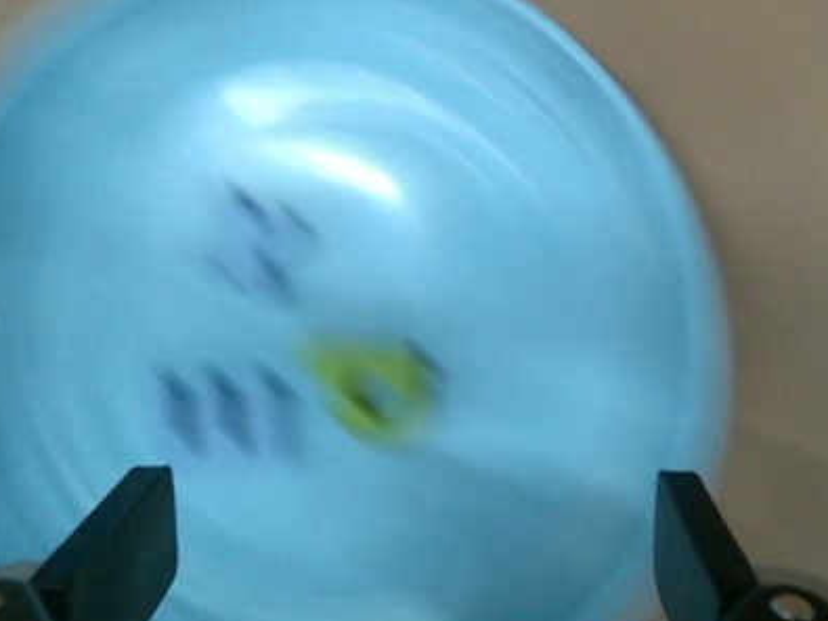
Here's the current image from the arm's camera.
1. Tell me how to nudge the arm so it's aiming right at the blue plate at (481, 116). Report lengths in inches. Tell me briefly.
I'd say 0.6 inches to the right and 3.2 inches up.
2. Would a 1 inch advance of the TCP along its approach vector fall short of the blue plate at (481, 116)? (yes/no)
Yes
